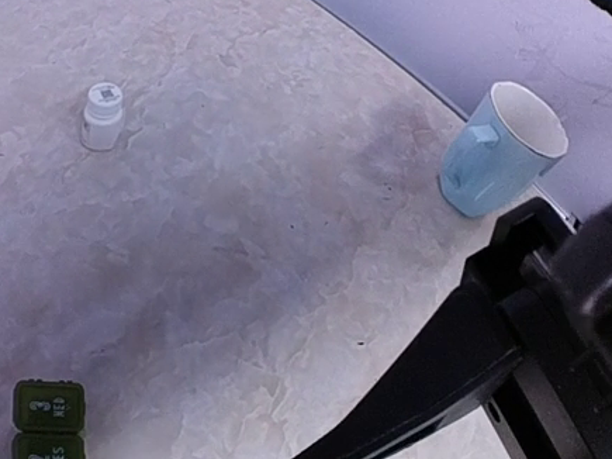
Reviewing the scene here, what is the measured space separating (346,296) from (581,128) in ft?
1.239

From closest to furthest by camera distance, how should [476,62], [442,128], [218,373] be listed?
[218,373] < [442,128] < [476,62]

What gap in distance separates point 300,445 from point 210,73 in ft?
1.083

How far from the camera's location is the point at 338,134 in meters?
0.454

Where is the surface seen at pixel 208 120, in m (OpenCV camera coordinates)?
(-0.082, -0.093, 0.412)

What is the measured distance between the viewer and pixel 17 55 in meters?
0.385

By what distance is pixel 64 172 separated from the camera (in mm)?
341

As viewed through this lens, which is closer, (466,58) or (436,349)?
(436,349)

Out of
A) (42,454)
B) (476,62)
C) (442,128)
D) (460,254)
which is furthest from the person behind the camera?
(476,62)

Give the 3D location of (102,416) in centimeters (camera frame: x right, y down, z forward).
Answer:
(-12.1, 11.1, 26.5)

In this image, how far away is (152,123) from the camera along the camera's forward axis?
1.284 ft

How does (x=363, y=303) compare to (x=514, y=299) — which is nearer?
(x=514, y=299)

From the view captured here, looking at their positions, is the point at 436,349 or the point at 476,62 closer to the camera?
the point at 436,349

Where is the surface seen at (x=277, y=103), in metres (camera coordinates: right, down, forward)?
(-0.025, -0.116, 0.450)

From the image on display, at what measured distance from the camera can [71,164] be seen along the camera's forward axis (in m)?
0.347

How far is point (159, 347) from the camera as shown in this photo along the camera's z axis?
300mm

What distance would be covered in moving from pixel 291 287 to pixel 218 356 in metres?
0.075

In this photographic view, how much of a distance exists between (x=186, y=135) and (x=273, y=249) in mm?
122

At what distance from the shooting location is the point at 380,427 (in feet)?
0.340

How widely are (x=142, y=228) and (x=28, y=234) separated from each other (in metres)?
0.082

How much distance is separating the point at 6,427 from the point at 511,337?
277mm

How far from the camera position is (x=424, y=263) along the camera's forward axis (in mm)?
406

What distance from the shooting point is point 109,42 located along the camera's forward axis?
42.7cm
